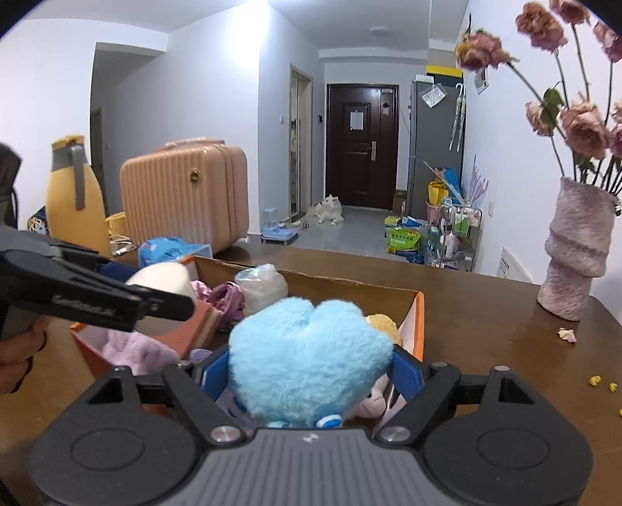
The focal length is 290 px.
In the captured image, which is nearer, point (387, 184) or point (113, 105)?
point (113, 105)

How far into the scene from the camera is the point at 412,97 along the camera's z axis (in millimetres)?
2380

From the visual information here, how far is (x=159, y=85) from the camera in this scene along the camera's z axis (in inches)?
99.70

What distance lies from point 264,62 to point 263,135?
0.822 meters

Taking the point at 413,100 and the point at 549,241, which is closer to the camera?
the point at 549,241

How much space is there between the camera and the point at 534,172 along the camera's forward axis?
2.941ft

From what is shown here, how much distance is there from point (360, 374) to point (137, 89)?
166.89 inches

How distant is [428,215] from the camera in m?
2.614

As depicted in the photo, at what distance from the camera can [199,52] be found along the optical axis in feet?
7.392

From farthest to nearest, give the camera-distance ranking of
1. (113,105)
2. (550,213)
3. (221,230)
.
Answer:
(113,105) > (550,213) > (221,230)

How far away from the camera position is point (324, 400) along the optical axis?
4.16 inches

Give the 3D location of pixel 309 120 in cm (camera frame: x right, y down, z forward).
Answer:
(-3.8, -230.5, 372.2)

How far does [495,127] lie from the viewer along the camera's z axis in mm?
1368

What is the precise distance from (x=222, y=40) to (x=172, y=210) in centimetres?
292.4

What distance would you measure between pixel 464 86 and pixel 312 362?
3.169 metres

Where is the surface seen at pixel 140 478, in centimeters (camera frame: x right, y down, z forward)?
(-3.2, 3.7, 3.8)

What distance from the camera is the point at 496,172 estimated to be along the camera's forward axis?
55.72 inches

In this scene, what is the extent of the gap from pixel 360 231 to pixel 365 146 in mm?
1759

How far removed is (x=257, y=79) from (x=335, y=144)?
7.629 feet

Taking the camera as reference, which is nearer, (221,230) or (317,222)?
(221,230)

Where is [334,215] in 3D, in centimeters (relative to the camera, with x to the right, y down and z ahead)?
(28.9, -86.8, 377.1)

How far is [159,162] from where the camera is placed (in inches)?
20.31

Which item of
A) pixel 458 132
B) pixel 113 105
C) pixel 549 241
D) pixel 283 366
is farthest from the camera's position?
pixel 113 105
